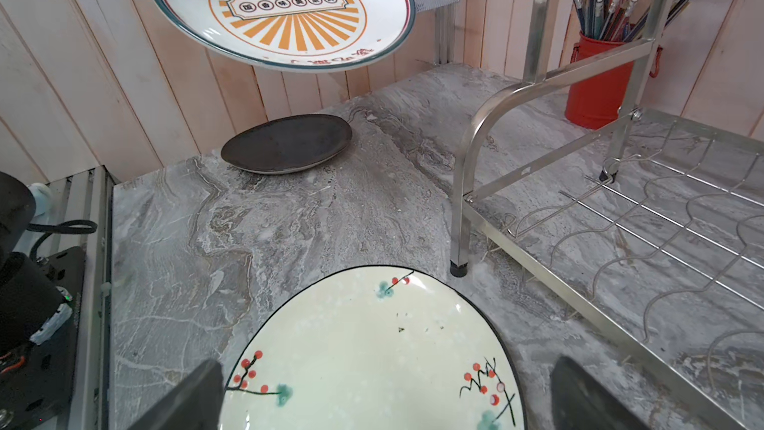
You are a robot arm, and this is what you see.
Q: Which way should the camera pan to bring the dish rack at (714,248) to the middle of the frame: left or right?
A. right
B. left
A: A
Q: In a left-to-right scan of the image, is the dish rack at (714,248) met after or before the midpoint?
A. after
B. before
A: A
